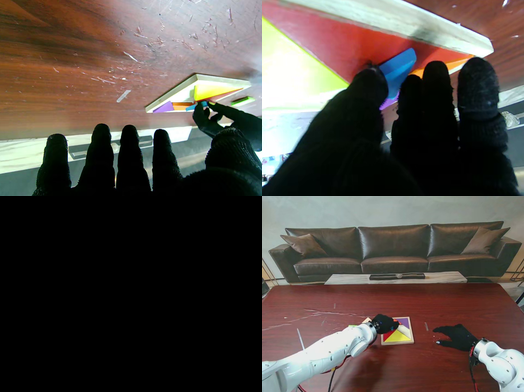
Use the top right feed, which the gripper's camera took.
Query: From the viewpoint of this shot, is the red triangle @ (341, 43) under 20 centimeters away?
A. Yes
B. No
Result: A
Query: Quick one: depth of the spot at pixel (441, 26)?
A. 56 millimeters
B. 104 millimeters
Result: B
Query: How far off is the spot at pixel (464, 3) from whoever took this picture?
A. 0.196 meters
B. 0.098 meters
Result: B
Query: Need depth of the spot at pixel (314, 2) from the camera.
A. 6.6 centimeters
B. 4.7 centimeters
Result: A
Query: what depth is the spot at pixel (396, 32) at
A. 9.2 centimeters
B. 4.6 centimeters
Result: A
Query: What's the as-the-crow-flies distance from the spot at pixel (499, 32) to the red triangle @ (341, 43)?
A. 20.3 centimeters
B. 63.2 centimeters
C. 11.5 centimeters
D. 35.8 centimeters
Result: C
